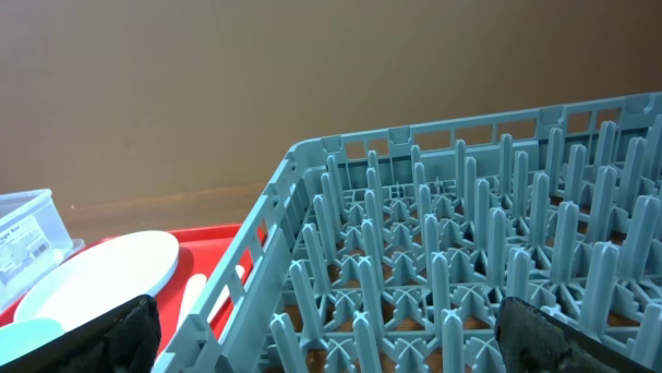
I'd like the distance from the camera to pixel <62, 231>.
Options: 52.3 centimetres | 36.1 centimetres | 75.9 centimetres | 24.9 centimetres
52.3 centimetres
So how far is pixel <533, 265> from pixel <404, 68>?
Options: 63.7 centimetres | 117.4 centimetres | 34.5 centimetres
34.5 centimetres
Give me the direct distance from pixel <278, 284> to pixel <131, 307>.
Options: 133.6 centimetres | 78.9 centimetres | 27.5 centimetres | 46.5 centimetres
27.5 centimetres
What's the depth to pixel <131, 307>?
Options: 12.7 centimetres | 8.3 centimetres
8.3 centimetres
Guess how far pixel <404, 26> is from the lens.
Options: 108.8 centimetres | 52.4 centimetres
52.4 centimetres
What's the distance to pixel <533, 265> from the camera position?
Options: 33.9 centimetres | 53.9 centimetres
33.9 centimetres
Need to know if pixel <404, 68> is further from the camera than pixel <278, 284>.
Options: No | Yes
Yes
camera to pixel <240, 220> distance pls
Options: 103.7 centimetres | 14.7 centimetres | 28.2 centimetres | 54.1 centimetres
54.1 centimetres
